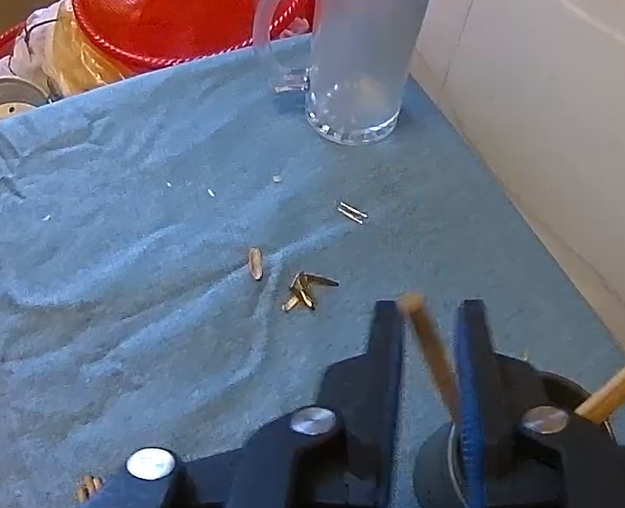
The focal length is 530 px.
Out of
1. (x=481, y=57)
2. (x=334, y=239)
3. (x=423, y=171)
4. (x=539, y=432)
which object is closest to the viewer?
(x=539, y=432)

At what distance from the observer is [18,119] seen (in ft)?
1.339

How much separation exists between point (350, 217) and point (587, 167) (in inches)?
9.75

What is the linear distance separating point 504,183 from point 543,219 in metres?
0.068

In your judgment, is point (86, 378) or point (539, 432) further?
point (86, 378)

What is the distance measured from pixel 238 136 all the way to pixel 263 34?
89mm

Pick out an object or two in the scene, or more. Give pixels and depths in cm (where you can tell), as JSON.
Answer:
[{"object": "table", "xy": [5, 262], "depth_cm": 34.7}, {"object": "glass mug", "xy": [367, 46]}]

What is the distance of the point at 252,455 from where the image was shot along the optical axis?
74 millimetres

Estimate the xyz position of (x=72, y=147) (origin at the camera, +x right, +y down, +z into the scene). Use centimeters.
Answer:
(-20.2, -7.9, 40.1)

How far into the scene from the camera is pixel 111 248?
36.1 cm

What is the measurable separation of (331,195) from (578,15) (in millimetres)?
270

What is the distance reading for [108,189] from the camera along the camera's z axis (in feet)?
1.261

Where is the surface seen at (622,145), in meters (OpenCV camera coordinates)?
(0.272, -0.092, 0.402)

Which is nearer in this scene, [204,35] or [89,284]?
[89,284]

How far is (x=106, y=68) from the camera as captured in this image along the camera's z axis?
23.84 inches

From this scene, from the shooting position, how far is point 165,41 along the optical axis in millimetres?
714

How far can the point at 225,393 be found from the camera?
1.046 ft

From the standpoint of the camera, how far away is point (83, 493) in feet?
0.903
